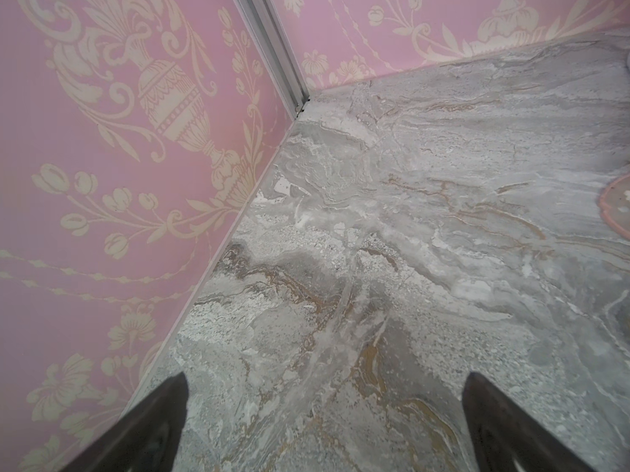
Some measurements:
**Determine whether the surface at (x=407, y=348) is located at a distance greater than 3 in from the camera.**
yes

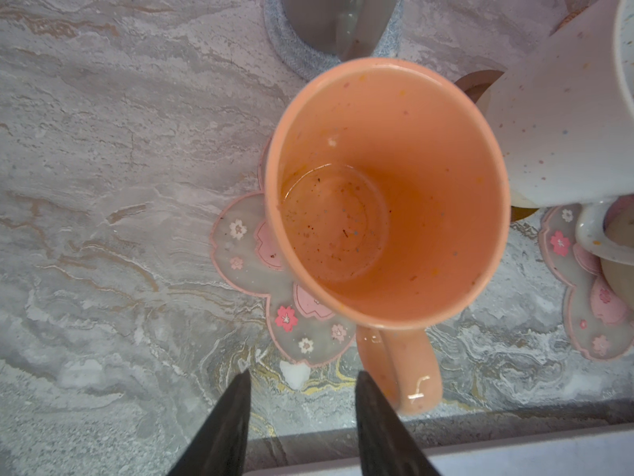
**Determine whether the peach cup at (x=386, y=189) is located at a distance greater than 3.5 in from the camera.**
yes

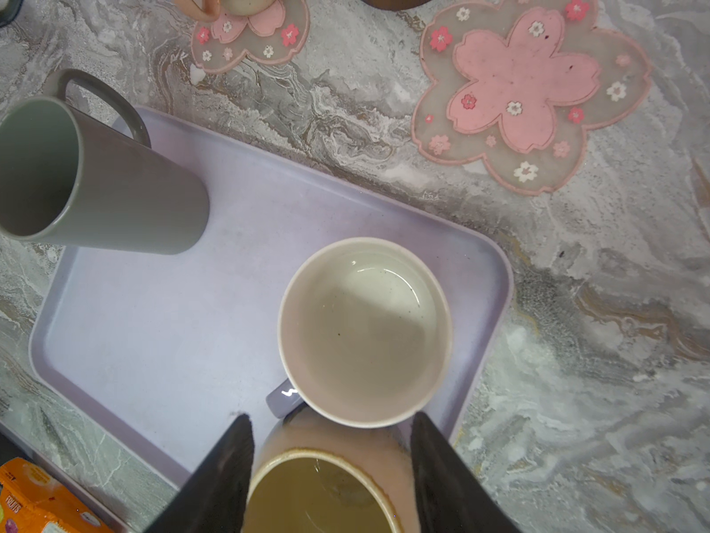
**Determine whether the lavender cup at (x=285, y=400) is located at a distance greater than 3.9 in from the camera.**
yes

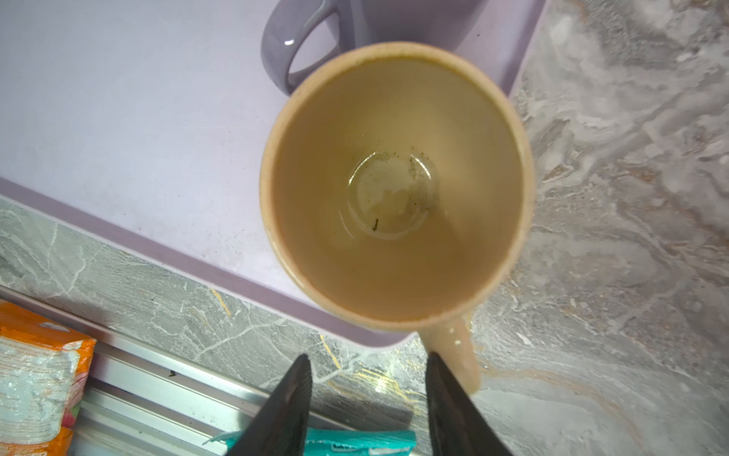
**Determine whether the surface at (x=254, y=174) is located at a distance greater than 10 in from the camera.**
no

